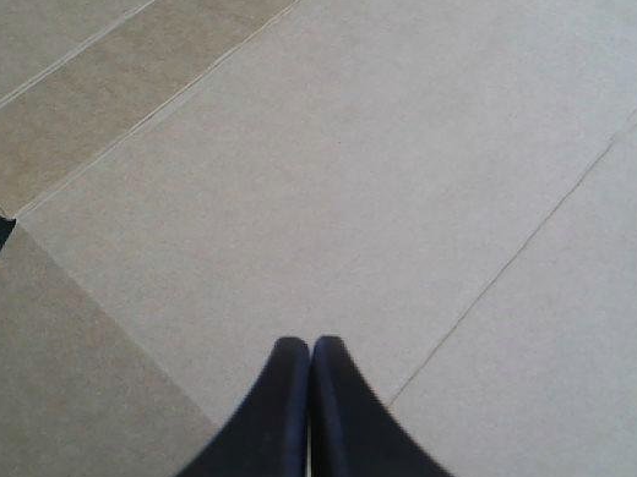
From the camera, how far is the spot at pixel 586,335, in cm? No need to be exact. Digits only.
25
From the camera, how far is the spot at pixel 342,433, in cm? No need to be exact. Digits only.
8
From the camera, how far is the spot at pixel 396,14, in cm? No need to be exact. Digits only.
35
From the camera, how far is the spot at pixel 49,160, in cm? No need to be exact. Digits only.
31
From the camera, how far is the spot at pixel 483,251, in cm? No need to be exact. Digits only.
27
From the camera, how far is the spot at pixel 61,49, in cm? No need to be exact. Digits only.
36
